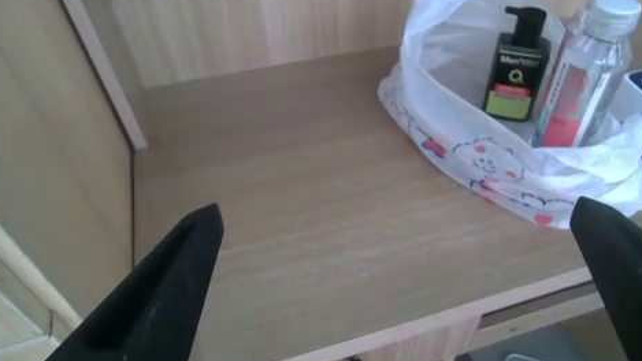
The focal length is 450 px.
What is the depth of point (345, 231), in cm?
45.1
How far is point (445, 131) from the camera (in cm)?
45.2
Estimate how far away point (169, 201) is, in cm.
47.5
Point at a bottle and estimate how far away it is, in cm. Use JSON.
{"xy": [594, 58], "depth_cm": 38.0}
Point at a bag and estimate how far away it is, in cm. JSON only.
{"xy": [534, 179], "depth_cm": 41.2}
